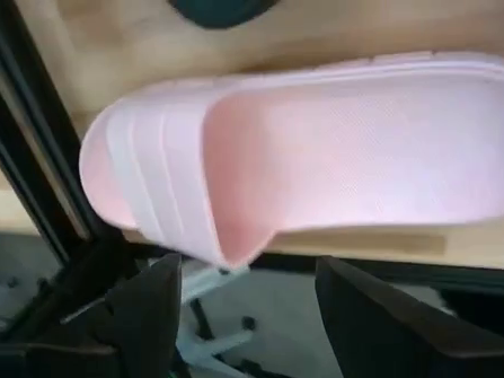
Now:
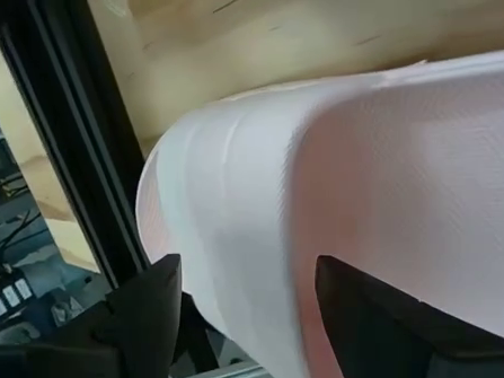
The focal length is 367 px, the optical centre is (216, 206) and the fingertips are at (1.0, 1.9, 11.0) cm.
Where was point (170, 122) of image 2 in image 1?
[103, 103]
